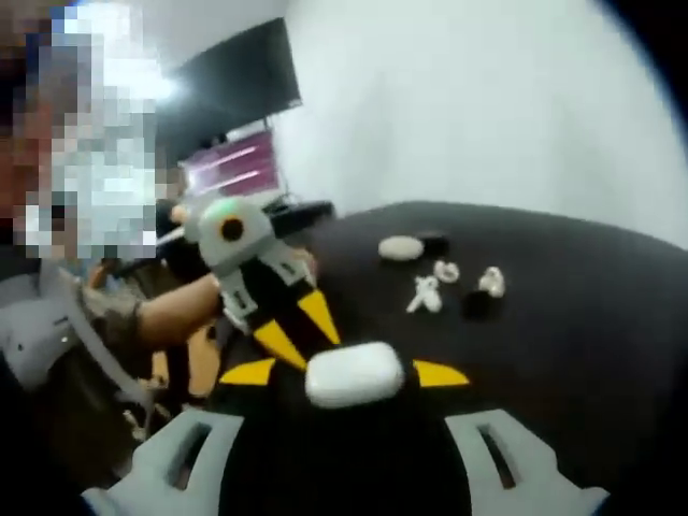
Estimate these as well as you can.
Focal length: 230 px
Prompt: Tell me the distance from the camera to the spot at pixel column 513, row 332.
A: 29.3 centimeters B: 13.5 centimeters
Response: B

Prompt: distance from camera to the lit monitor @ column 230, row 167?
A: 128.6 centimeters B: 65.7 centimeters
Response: B

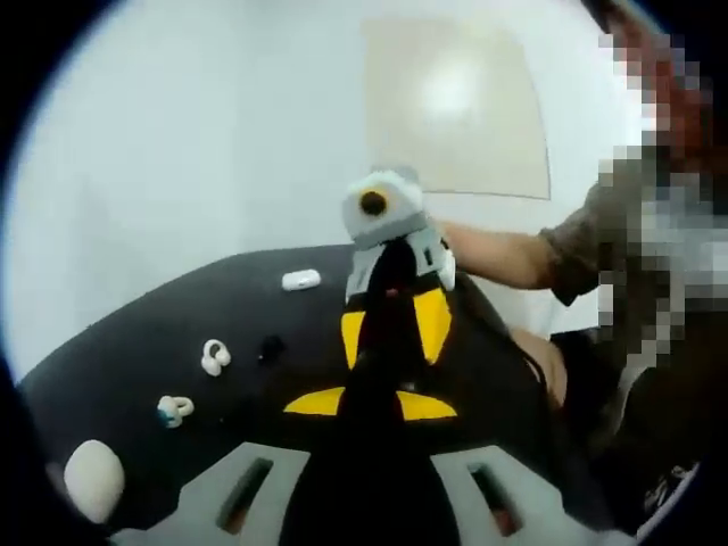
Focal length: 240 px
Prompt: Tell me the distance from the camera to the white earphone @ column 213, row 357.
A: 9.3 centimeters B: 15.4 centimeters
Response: B

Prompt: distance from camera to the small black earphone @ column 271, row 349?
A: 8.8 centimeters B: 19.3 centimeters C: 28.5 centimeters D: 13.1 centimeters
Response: B

